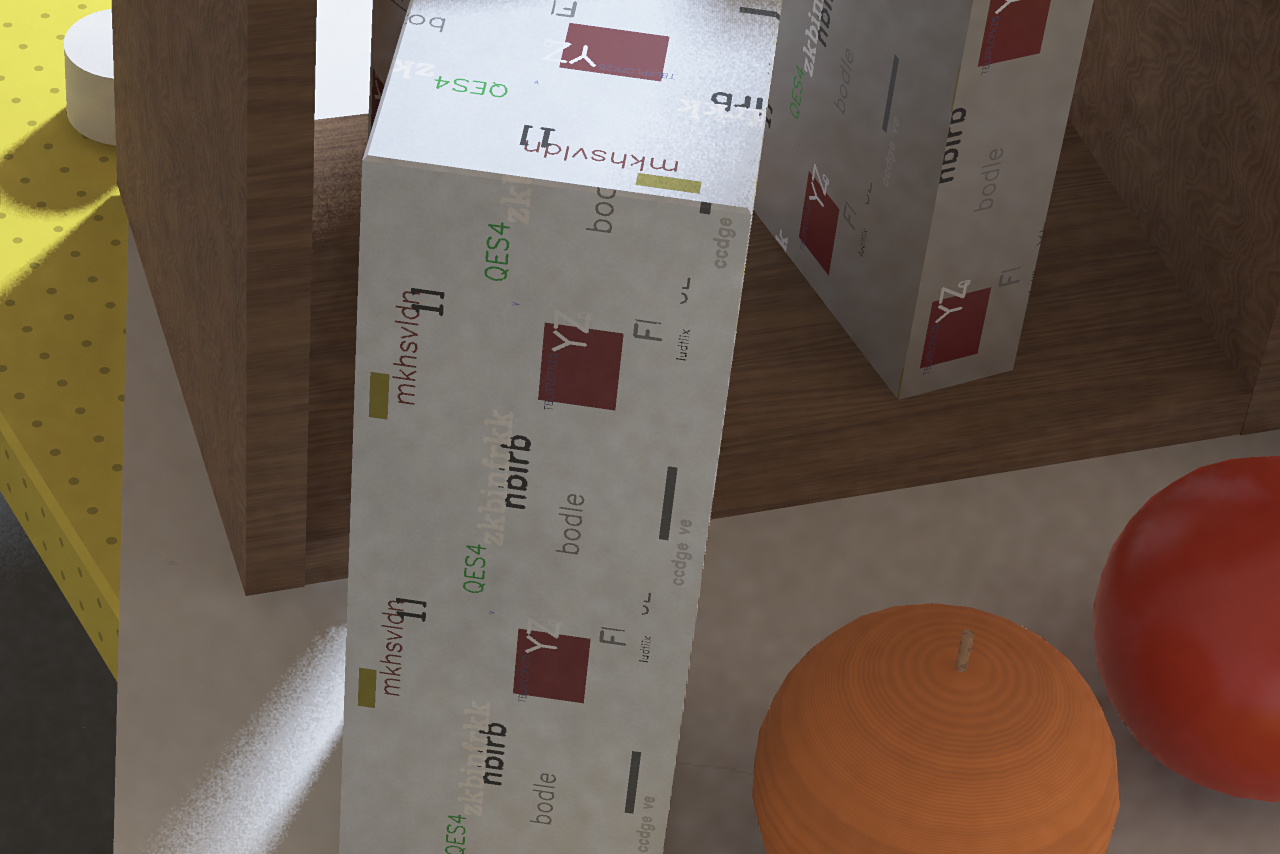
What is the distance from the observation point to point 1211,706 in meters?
0.698

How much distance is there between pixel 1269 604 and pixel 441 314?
211mm

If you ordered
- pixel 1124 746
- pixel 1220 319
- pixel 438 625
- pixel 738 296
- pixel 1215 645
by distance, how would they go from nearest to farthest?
pixel 738 296
pixel 438 625
pixel 1215 645
pixel 1124 746
pixel 1220 319

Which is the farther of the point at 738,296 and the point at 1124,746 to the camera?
the point at 1124,746

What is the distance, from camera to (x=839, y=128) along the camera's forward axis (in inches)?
31.68

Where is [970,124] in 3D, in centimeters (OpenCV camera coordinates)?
(7.8, -7.2, 75.5)

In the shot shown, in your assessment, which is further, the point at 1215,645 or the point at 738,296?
the point at 1215,645

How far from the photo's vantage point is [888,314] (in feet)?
2.638

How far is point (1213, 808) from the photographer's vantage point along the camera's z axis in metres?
0.737

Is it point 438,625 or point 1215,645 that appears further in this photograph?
point 1215,645

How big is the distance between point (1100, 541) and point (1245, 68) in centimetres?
12.5

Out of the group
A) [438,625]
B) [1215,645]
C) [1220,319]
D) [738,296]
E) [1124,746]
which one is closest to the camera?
[738,296]

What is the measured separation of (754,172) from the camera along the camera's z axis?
573mm

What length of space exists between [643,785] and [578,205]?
0.502ft

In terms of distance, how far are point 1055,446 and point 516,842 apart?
205 mm

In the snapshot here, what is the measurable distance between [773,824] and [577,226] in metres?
0.161

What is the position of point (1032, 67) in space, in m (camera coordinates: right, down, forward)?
(0.093, -0.085, 0.751)

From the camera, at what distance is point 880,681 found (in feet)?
2.167

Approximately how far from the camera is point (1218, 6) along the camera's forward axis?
0.812m

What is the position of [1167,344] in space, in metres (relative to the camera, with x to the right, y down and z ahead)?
(0.139, -0.022, 0.837)

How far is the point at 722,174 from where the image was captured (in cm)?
57.2

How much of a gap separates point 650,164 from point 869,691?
0.142m

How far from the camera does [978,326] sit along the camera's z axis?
0.805 meters
